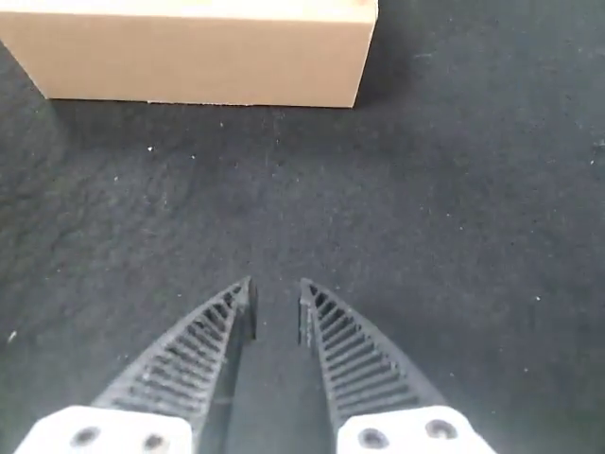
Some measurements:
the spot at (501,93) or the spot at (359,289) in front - The spot at (359,289)
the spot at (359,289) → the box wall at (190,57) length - 12.9 cm
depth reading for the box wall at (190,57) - 19.4 cm
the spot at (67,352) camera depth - 17.6 cm
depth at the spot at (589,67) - 24.0 cm
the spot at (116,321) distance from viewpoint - 18.1 cm
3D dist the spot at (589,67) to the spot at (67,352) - 30.0 cm
